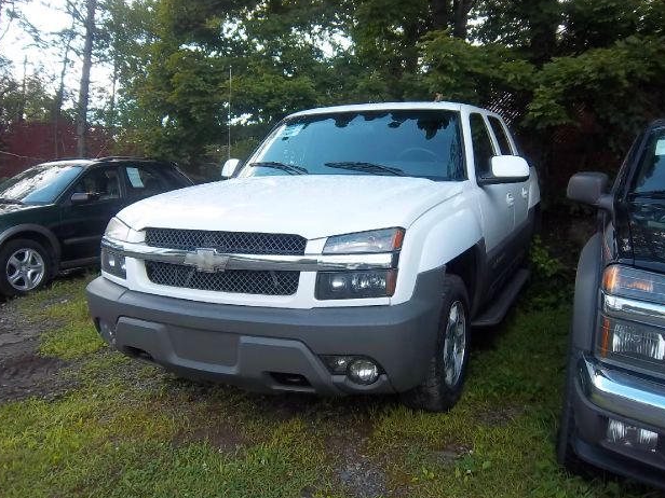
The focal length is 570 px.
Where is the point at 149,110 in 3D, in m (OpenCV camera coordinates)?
(-2.79, -2.11, 8.69)

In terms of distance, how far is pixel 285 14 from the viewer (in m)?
8.11

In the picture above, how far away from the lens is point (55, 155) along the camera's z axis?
16.9 meters

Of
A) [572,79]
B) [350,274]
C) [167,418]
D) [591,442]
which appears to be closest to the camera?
[591,442]

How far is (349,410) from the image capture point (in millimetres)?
3244

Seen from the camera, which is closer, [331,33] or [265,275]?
[265,275]

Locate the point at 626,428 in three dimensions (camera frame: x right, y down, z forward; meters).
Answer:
(1.07, 0.65, 2.07)

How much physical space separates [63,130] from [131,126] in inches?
271

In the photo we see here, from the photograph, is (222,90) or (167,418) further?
(222,90)

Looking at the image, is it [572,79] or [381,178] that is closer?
[381,178]

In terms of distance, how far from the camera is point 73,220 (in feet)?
21.9

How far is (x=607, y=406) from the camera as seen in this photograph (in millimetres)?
2063

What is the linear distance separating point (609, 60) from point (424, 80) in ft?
5.62

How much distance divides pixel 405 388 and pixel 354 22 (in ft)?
20.5

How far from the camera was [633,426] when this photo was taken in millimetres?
2010

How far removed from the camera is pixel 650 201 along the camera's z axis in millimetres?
2933

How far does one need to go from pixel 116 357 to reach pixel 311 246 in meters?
2.28

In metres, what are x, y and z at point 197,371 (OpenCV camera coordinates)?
(-0.66, 0.60, 2.79)

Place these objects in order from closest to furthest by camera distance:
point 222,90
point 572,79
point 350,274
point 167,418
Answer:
point 350,274 < point 167,418 < point 572,79 < point 222,90

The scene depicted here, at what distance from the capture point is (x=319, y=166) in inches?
155

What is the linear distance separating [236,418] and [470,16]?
21.6ft

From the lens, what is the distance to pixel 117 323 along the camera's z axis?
117 inches

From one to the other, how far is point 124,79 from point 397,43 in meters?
16.3
